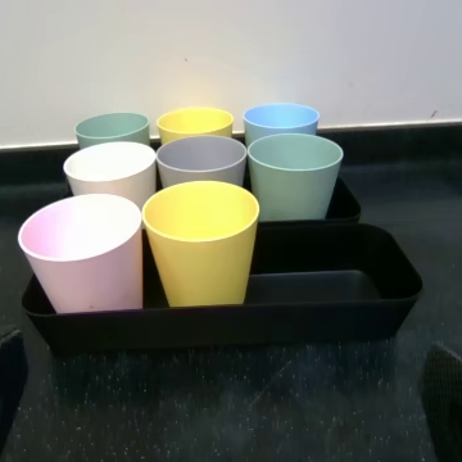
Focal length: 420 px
Operator: How wide should I open the fingers to get around the pink cup at [80, 235]? Round it.
Robot: 7 cm.
Operator: Planning a pinch grasp: is the yellow cup at [200, 213] narrower than the 5 cm finger gap? (Y/N)
Robot: N.
Operator: Any idea how far the pink cup at [80, 235] is from the yellow cup at [200, 213]? Round it.
Robot: 9 cm.
